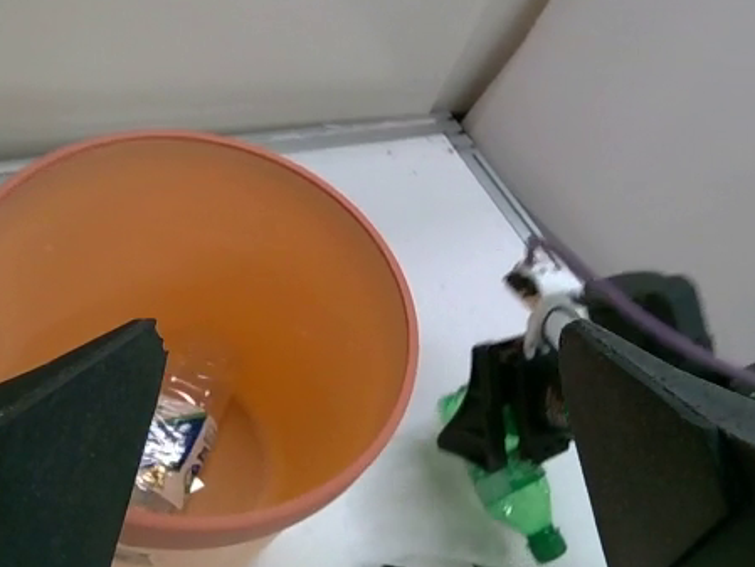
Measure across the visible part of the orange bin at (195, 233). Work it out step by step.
Real span: about 23.4 cm
Opposite edges: (42, 159), (318, 509)
Span in the image = sqrt((318 - 42)^2 + (509 - 159)^2) = 446 px
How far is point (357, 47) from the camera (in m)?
0.786
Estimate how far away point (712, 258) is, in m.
0.770
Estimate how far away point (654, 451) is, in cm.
9.9
